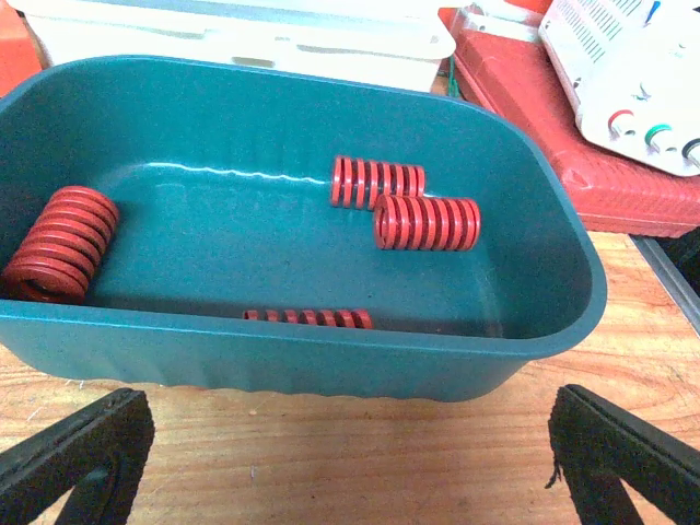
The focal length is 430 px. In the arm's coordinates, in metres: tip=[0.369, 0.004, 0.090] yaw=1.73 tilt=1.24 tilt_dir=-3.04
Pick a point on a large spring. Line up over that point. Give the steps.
Large spring: at (55, 263)
Going straight down, the gripper lands at: (315, 502)
Gap right in the image ≈ -0.114 m
Gap up in the image ≈ 0.074 m
Image right, in the arm's axes = (cos(yaw), sin(yaw)) = (cos(1.73), sin(1.73)) = (-0.159, 0.987)
Image up, in the arm's axes = (-sin(yaw), cos(yaw)) = (-0.987, -0.159)
Move = gap right × image right + gap up × image up = -0.114 × (-0.159, 0.987) + 0.074 × (-0.987, -0.159) = (-0.055, -0.124) m
Target = tip + move = (0.369, 0.004) + (-0.055, -0.124) = (0.314, -0.120) m
Distance to move = √((-0.055)² + (-0.124)²) = 0.136 m
Lined up before moving (within 0.02 m)? 0.136 ≥ 0.02, so no
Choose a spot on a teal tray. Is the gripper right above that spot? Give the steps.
Teal tray: at (212, 158)
Going straight down, the gripper lands at: (315, 502)
Gap right in the image ≈ -0.075 m
Gap up in the image ≈ 0.177 m
Image right, in the arm's axes = (cos(yaw), sin(yaw)) = (cos(1.73), sin(1.73)) = (-0.159, 0.987)
Image up, in the arm's axes = (-sin(yaw), cos(yaw)) = (-0.987, -0.159)
Move = gap right × image right + gap up × image up = -0.075 × (-0.159, 0.987) + 0.177 × (-0.987, -0.159) = (-0.163, -0.102) m
Target = tip + move = (0.369, 0.004) + (-0.163, -0.102) = (0.206, -0.098) m
Distance to move = √((-0.163)² + (-0.102)²) = 0.192 m
Lined up (within 0.02 m)? 0.192 ≥ 0.02, so no
